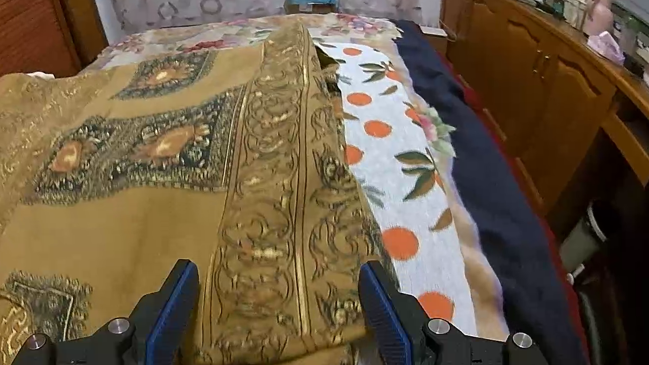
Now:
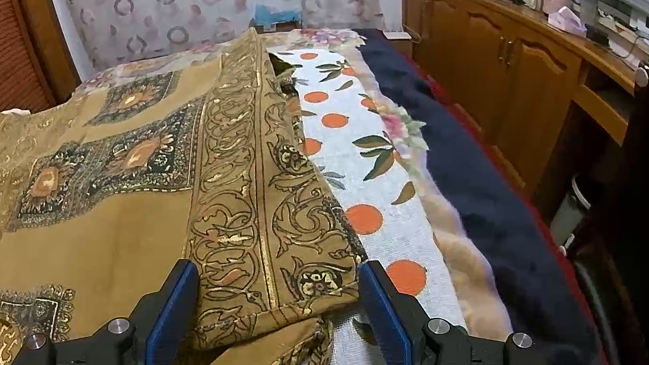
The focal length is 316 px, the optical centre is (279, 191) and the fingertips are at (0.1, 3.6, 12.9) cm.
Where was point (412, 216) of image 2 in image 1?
[447, 245]
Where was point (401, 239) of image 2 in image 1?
[434, 268]
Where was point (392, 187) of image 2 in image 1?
[430, 211]
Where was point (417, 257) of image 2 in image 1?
[448, 288]
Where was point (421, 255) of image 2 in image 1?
[451, 286]
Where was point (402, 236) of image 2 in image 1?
[435, 265]
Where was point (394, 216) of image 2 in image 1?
[429, 243]
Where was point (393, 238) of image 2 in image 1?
[426, 266]
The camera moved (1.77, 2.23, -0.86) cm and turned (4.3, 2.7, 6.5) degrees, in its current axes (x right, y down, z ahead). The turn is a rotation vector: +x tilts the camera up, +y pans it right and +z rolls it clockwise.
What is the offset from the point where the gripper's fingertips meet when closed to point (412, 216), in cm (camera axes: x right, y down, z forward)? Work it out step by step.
In image 1: (447, 245)
Lens distortion: too large to triangulate
Depth: about 17.4 cm
Right of the camera: about 7.8 cm
Down from the camera: about 1.5 cm
From the fingertips = (right, down, depth) - fingertips = (7.8, 1.5, 17.4) - (0.1, 3.6, 12.9) = (7.7, -2.1, 4.5) cm
Would closing now pinch that exact spot? no
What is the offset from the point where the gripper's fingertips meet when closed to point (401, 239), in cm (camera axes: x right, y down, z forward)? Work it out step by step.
In image 1: (434, 268)
Lens distortion: too large to triangulate
Depth: about 16.5 cm
Right of the camera: about 6.8 cm
Down from the camera: about 2.7 cm
From the fingertips = (right, down, depth) - fingertips = (6.8, 2.7, 16.5) - (0.1, 3.6, 12.9) = (6.7, -0.9, 3.6) cm
Would closing now pinch that exact spot? no
